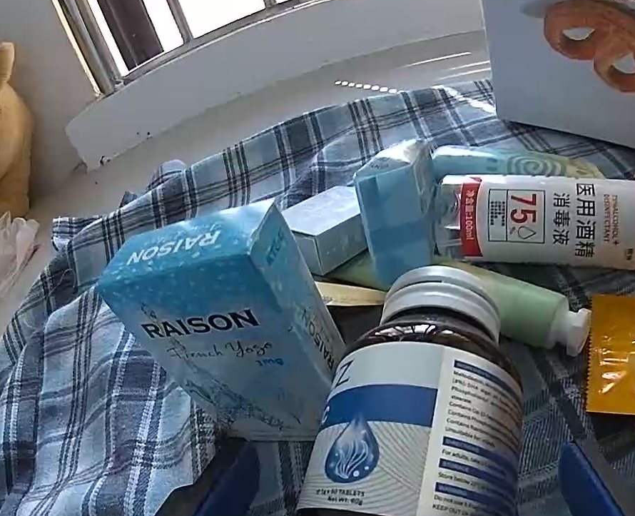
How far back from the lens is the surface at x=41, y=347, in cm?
23.9 centimeters from the camera.

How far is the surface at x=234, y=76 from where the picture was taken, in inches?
Roughly 21.1 inches from the viewpoint.

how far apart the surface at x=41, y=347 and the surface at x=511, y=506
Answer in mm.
Somewhere around 275 millimeters.

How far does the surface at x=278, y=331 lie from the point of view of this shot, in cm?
I'd say 11.0 centimeters.

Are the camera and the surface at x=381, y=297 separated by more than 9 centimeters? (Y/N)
Y

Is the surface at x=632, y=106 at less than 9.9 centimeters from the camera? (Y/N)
N

